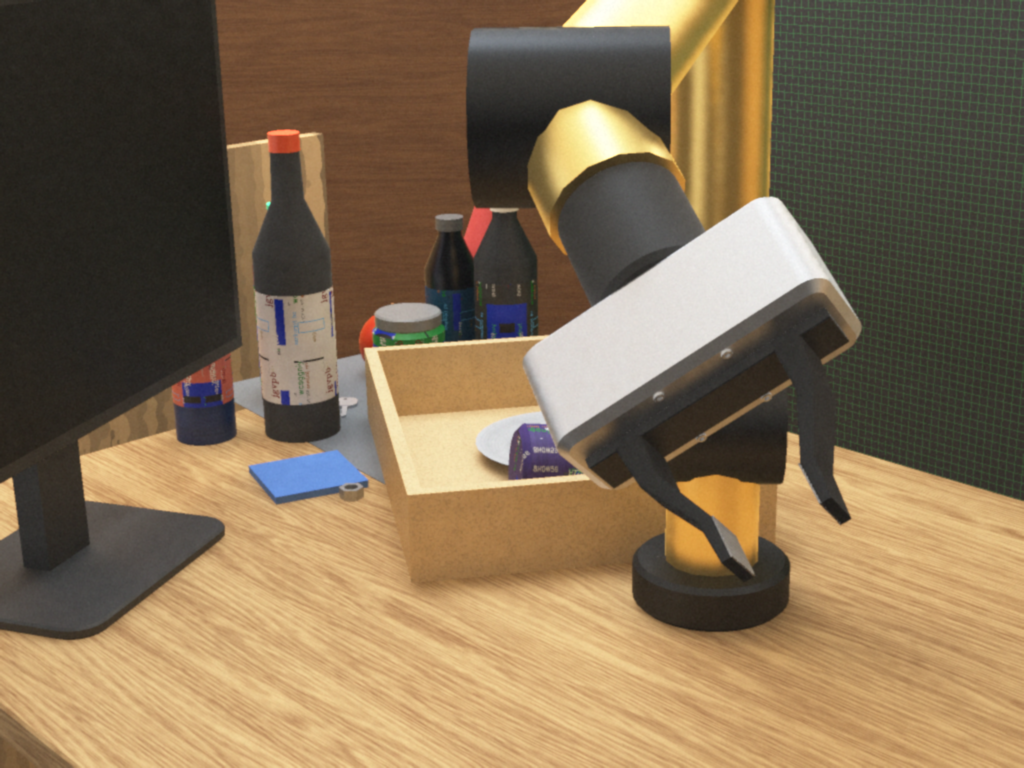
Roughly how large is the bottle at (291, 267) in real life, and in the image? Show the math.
Real size ≈ 30.6 cm
Edge pixels: (283, 130), (302, 442)
Size in pixels = √((302 - 283)² + (442 - 130)²) = 313 px
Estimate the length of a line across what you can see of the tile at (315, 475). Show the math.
Real size ≈ 9.0 cm
Edge pixels: (260, 485), (355, 468)
Size in pixels = √((355 - 260)² + (485 - 468)²) = 97 px
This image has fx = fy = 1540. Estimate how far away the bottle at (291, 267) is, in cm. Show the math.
Distance from the camera = focal length × real size / size in pixels = 1540 × 30.6 / 313 = 150.6 cm
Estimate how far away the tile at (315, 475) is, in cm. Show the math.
Distance from the camera = focal length × real size / size in pixels = 1540 × 9.0 / 97 = 142.9 cm
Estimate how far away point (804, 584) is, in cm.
119.8
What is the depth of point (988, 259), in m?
1.649
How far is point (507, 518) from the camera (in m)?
1.210
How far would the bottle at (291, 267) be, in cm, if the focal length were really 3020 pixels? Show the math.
Distance from the camera = focal length × real size / size in pixels = 3020 × 30.6 / 313 = 295.2 cm
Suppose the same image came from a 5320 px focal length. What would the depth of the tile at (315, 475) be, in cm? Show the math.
Distance from the camera = focal length × real size / size in pixels = 5320 × 9.0 / 97 = 493.6 cm
